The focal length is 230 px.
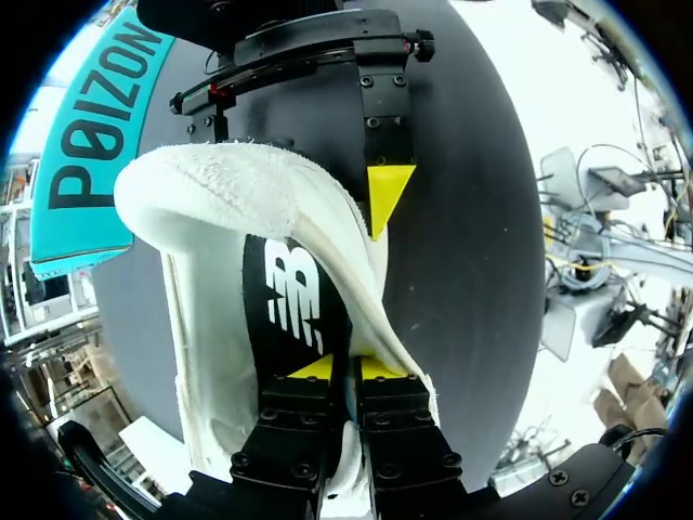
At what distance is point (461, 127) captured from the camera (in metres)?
0.115

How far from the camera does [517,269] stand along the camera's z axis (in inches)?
4.77

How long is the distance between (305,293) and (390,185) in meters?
0.062

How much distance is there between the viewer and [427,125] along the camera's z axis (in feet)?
0.392

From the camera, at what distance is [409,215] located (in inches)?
5.12

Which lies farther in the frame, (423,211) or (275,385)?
(423,211)

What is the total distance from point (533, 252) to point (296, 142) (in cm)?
17.8

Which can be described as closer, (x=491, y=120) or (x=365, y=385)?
(x=365, y=385)

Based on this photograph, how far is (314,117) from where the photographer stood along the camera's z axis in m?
0.131

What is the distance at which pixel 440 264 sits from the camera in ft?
0.428

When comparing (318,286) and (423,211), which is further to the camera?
(423,211)

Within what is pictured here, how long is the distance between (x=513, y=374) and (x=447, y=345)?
0.071m

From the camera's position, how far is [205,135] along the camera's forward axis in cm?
9.2

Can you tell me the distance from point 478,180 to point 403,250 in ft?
0.220

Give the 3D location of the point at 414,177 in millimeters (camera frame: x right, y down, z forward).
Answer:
(40, -53, 126)

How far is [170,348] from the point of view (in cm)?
19.2

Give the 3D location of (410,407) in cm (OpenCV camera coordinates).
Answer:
(2.3, 5.2, 7.1)

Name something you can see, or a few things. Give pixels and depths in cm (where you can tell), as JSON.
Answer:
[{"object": "thin white tongue", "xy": [349, 444]}, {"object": "black insole", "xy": [290, 314], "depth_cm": 11.1}]
